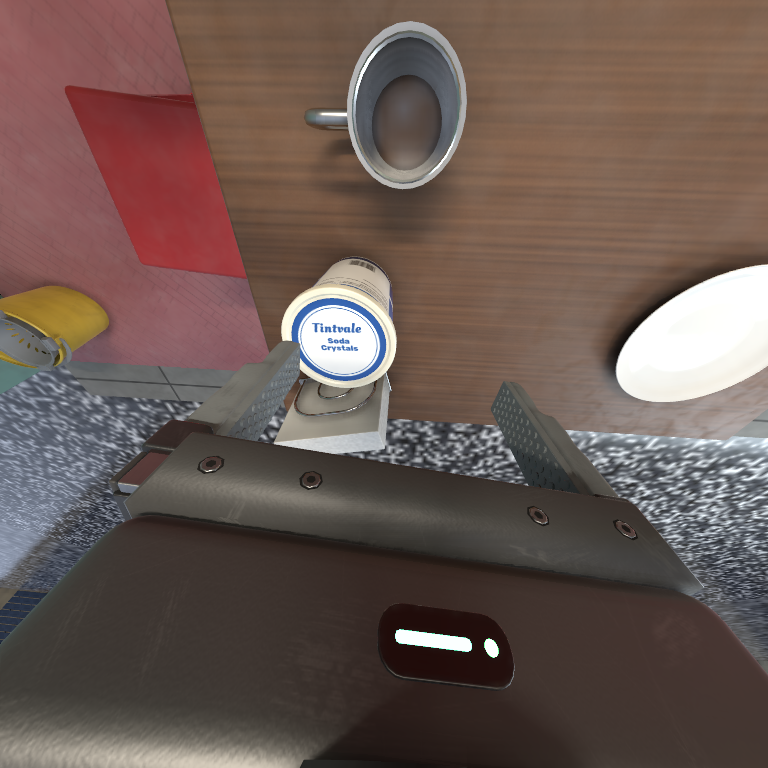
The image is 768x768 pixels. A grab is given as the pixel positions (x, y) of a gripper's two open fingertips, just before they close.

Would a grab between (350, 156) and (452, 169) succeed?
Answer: Yes

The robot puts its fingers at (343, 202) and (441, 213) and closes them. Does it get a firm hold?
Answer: No

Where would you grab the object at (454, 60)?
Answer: [[351, 147], [464, 132]]

